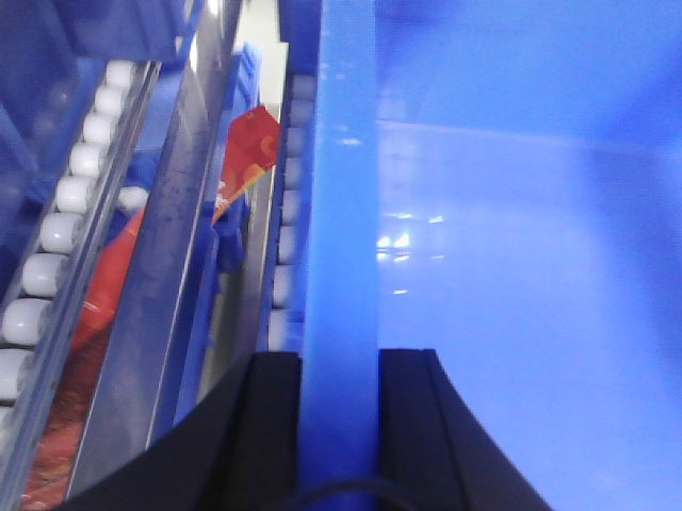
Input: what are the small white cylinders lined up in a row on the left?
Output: They look like rollers set in a metal track.
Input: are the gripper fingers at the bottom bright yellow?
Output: No, the gripper fingers are black.
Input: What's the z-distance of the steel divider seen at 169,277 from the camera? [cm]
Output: Around 33.7 centimeters.
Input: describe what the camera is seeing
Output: A close view of black gripper fingers on either side of a vertical blue edge, with a smooth blue surface to the right and metal rails, white rollers and some red pieces to the left.
